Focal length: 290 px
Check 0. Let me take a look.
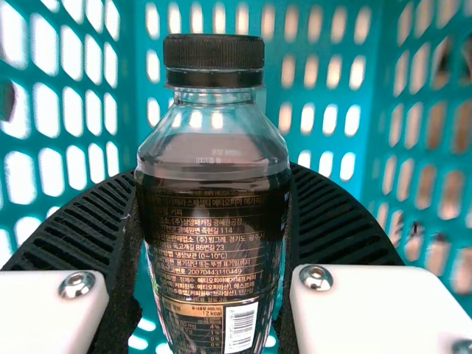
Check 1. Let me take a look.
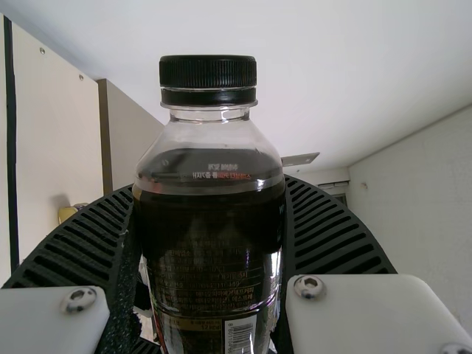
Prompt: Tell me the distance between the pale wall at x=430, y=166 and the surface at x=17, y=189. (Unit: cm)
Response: 210.7

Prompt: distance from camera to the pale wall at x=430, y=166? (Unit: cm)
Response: 182.8

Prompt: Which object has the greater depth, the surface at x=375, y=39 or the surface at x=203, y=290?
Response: surface at x=375, y=39

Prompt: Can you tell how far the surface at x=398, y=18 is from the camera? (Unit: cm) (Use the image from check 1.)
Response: 74.0

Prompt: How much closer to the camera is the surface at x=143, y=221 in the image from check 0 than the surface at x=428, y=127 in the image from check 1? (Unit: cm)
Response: 169.5

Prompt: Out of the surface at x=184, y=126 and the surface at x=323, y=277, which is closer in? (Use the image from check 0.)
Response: surface at x=323, y=277

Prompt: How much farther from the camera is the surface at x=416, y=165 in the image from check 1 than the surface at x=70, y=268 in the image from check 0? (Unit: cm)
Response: 186.9

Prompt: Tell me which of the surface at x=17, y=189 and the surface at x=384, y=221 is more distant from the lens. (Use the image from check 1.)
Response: surface at x=384, y=221

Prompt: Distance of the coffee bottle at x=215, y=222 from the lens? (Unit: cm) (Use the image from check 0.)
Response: 9.9

